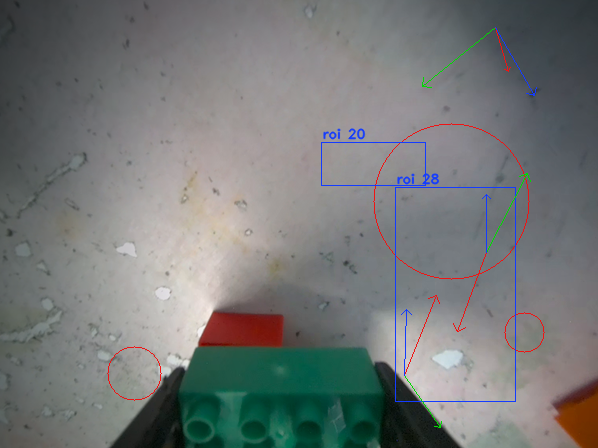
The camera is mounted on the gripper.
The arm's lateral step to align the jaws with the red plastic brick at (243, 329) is 0.012 meters left.
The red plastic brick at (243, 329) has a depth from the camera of 0.101 meters.
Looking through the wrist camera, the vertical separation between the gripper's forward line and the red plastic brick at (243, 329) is 0.009 meters up.
